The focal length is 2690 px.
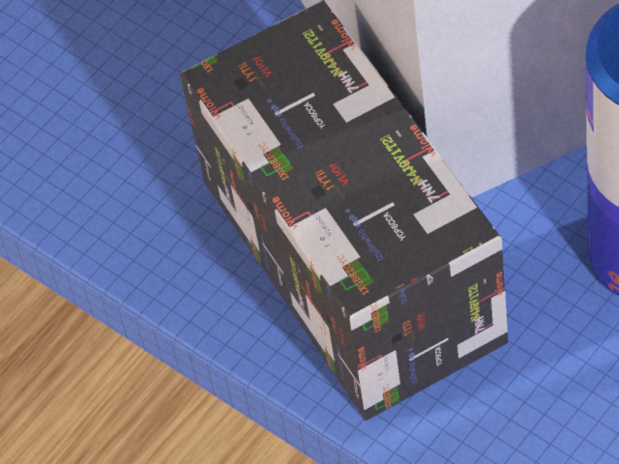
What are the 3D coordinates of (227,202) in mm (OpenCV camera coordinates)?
(-32, -12, 1049)

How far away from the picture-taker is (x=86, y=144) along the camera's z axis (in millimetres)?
1090

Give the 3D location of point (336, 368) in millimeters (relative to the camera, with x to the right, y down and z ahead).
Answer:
(10, 52, 1012)

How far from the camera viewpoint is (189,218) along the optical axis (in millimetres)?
1066

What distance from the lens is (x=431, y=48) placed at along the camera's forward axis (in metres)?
0.969

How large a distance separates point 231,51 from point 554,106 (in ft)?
0.418

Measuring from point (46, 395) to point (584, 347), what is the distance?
1086 mm

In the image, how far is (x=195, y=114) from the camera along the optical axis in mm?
1021

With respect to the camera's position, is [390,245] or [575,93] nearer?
[390,245]

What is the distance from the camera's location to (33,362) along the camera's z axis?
81.64 inches

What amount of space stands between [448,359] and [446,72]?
10.8 centimetres

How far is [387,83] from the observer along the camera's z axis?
103.6 cm

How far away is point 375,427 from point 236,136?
0.398ft

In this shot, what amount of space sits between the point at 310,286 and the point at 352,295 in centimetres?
3.3

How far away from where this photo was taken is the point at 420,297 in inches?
37.79

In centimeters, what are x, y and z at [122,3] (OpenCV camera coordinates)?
(-7.9, -9.6, 112.8)

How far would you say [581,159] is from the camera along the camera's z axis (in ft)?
3.490

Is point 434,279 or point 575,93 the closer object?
point 434,279

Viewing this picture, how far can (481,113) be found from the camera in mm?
1016

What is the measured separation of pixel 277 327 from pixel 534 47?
14.7cm
